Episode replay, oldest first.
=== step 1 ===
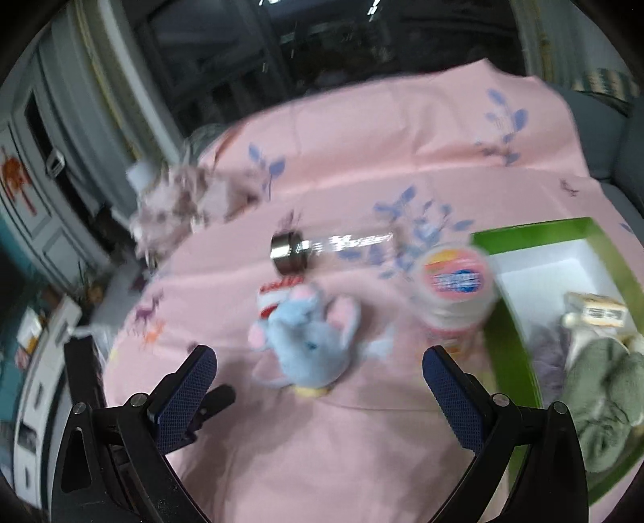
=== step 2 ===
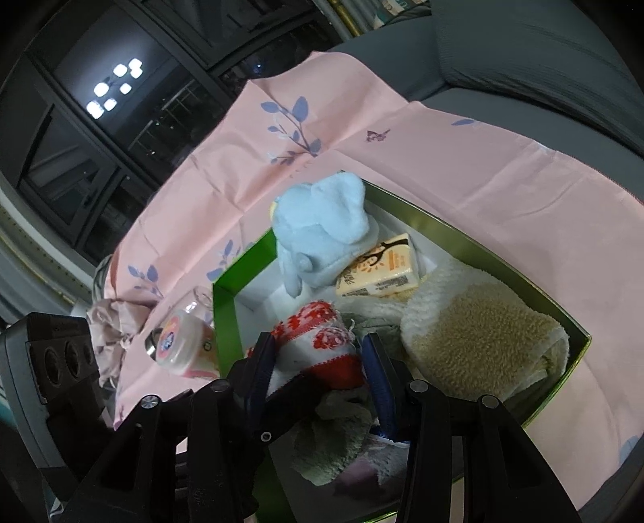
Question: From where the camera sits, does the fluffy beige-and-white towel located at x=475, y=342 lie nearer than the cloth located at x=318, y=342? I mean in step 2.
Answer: yes

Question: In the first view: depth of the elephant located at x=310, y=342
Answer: 21.3 cm

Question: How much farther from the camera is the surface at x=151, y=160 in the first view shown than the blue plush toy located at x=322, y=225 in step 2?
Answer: 72.6 cm

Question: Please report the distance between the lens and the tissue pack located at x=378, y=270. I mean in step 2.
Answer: 20.7 cm

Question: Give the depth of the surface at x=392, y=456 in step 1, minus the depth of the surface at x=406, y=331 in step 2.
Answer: 5.0 cm

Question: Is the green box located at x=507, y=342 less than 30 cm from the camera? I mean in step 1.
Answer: yes

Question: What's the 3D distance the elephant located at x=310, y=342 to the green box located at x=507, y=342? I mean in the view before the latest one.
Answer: 16.8 cm

